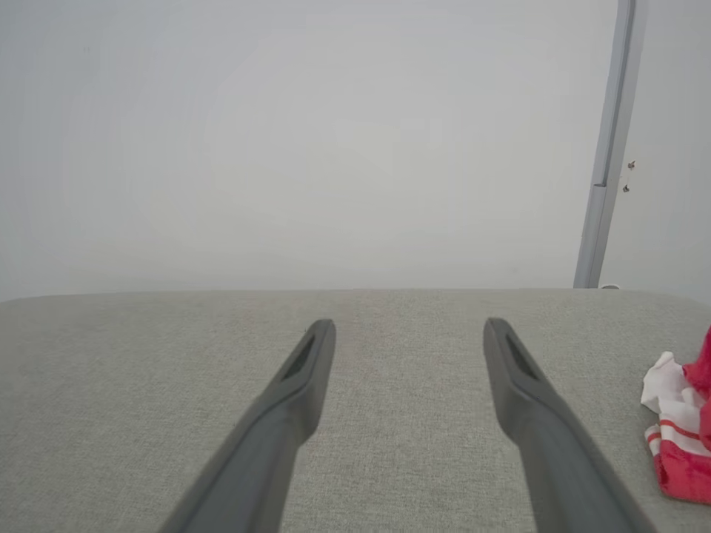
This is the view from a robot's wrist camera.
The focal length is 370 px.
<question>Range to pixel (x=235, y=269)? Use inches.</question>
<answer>about 27.8 inches</answer>
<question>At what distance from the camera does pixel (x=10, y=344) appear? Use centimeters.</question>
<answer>about 46.1 centimeters</answer>
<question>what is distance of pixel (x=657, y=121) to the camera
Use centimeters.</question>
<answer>about 50.0 centimeters</answer>
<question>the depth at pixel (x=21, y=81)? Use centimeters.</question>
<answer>about 61.2 centimeters</answer>
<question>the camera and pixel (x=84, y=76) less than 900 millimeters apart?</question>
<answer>yes</answer>
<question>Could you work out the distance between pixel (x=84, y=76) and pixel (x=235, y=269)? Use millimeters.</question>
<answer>about 371 millimeters</answer>
